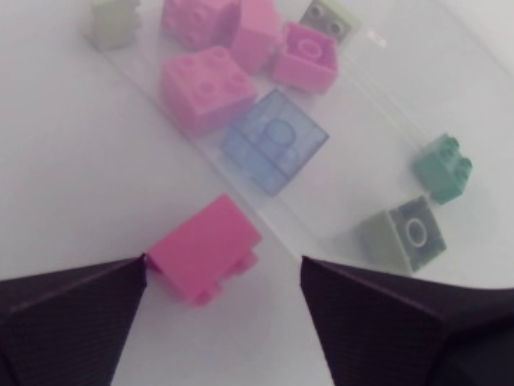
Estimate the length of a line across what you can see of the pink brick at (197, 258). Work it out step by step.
Real size ≈ 3.2 cm
Edge pixels: (167, 285), (246, 217)
Apparent size = √((246 - 167)² + (285 - 217)²) = 104 px
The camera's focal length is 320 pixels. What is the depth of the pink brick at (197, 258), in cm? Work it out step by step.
Depth = focal length × real size / apparent size = 320 × 3.2 / 104 = 9.8 cm
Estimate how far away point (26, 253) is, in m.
0.104
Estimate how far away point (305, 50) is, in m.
0.158
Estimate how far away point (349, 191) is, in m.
0.153
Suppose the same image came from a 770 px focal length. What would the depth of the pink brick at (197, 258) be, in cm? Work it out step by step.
Depth = focal length × real size / apparent size = 770 × 3.2 / 104 = 23.7 cm
